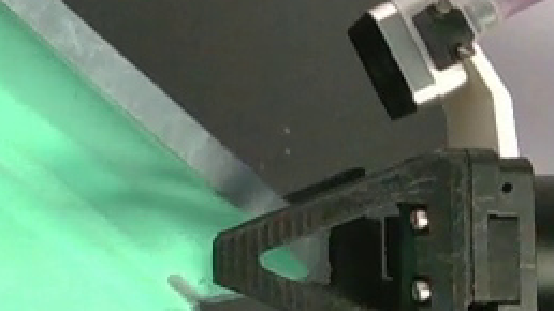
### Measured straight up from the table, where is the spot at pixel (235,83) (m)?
0.000 m.

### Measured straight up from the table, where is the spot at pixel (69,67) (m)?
0.074 m.

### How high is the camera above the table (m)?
0.262 m.

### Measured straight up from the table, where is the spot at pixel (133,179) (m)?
0.051 m.

